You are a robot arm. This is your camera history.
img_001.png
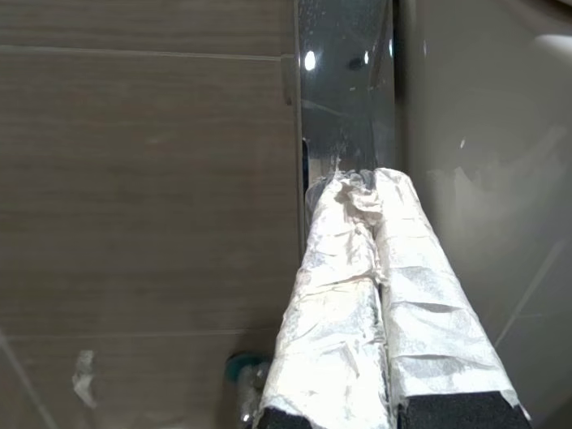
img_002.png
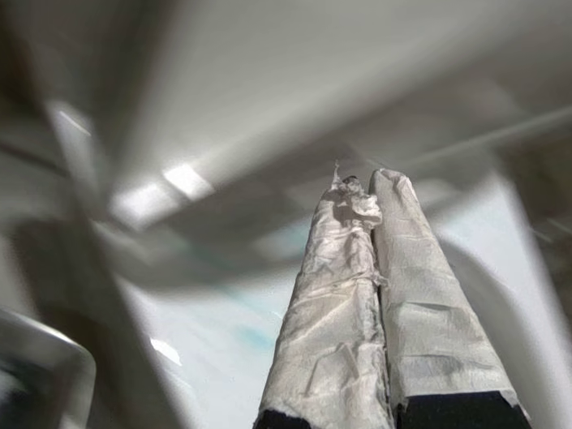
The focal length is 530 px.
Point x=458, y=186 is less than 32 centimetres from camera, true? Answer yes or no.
no
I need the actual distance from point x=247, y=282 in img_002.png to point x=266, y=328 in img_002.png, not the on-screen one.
3.7 centimetres
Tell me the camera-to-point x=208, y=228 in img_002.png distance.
40.5 centimetres
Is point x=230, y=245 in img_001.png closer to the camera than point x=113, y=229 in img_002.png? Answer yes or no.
no
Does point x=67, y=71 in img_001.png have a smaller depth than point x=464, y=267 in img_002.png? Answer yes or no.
yes
